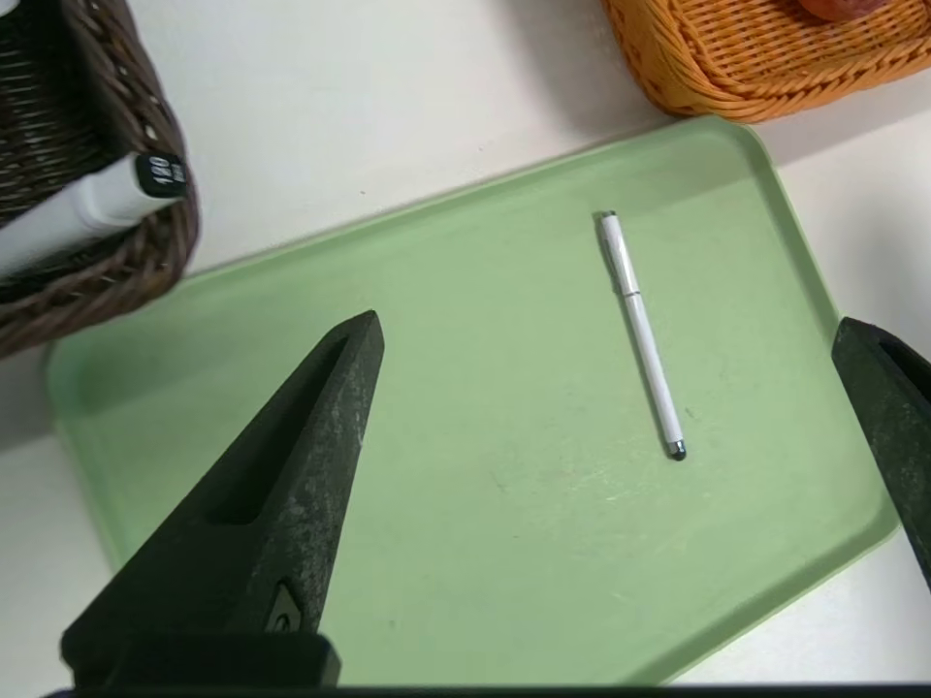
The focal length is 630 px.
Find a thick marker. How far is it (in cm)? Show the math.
Pixel: (54, 228)
Opposite edges: (51, 196), (78, 250)
Apparent size = √((78 - 51)² + (250 - 196)²) = 60 px
Actual size ≈ 1.8 cm
Depth = focal length × actual size / apparent size = 630 × 1.8 / 60 = 18.9 cm
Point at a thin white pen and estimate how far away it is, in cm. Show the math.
Pixel: (641, 334)
Opposite edges: (603, 212), (677, 459)
Apparent size = √((677 - 603)² + (459 - 212)²) = 258 px
Actual size ≈ 13.9 cm
Depth = focal length × actual size / apparent size = 630 × 13.9 / 258 = 33.9 cm
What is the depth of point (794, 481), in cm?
35.6
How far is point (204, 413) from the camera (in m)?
0.280
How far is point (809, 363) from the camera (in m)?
0.370
